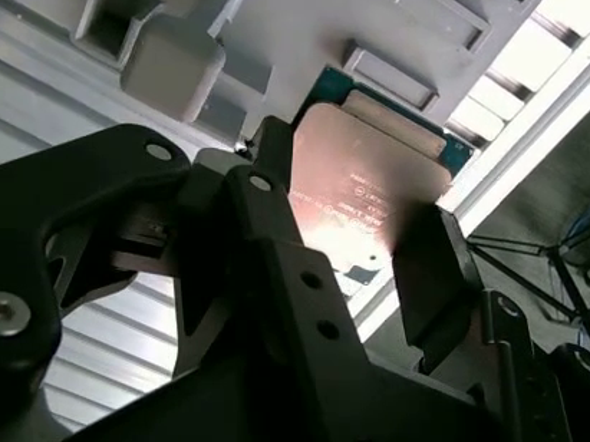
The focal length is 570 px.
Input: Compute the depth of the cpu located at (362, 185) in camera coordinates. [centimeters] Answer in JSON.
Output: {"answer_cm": 14.5}
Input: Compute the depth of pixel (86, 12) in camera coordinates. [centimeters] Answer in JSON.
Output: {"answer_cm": 28.6}
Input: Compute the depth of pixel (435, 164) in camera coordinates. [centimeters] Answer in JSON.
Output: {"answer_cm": 14.2}
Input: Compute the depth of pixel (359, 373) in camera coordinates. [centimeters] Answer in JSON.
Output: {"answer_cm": 7.4}
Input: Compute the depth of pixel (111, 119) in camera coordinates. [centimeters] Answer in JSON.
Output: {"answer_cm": 36.8}
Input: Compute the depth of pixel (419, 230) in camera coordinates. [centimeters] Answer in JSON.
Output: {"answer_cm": 15.0}
